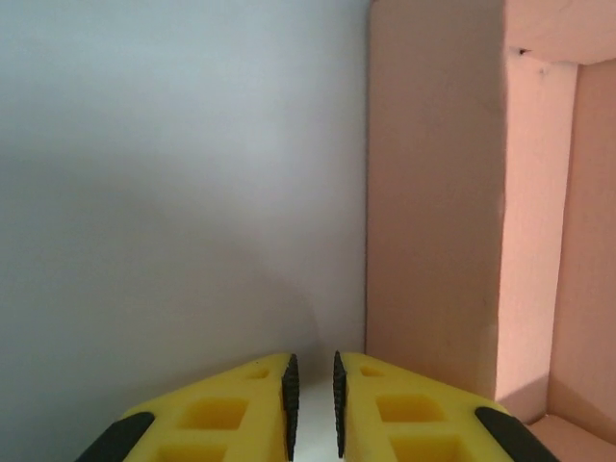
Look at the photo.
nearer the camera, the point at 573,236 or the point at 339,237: the point at 339,237
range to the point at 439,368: 3.1 in
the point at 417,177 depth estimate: 3.1 in
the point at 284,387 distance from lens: 3.0 in
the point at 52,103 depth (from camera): 2.5 in
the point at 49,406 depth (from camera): 2.7 in
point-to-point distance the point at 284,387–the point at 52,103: 2.7 in
